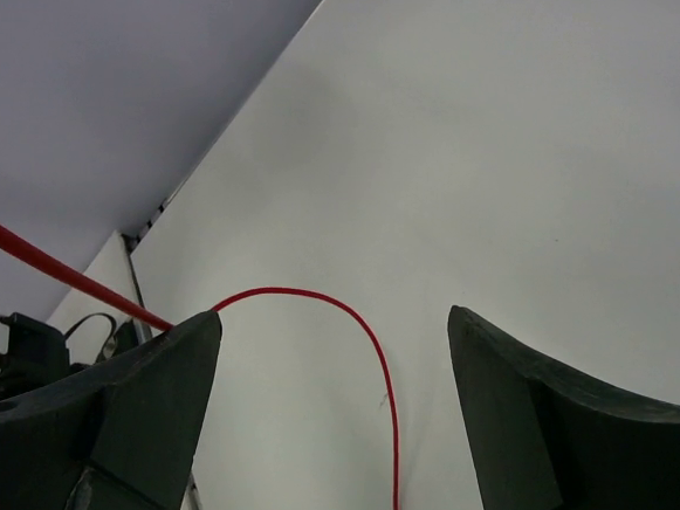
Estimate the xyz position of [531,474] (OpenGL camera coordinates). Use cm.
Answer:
(3.4, -3.9, -8.1)

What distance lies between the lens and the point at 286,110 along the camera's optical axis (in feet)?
1.71

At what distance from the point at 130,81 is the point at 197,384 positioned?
1.878ft

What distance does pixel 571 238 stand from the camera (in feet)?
0.88

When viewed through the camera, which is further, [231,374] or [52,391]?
[231,374]

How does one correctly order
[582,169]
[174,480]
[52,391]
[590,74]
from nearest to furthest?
[52,391] < [174,480] < [582,169] < [590,74]

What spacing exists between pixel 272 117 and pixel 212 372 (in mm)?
443

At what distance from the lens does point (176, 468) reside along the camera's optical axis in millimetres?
111

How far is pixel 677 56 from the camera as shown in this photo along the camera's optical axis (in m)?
0.27

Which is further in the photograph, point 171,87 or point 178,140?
point 178,140

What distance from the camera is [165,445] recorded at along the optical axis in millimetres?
105

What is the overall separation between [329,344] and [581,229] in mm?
192

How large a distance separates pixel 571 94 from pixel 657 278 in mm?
140

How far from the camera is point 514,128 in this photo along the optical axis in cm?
32.3

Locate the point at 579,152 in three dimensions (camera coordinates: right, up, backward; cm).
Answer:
(15.0, 6.4, -28.5)

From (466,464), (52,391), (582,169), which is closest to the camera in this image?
(52,391)

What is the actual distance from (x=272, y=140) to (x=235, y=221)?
0.326 feet

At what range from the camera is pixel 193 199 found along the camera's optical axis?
1.908ft

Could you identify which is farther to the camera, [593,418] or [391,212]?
[391,212]

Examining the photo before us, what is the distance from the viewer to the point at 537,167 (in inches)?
11.81

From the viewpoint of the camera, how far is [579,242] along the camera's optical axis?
0.27 meters

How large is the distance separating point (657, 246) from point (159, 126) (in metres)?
0.59

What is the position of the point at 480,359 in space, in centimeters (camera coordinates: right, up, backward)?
(3.4, -2.6, -11.2)
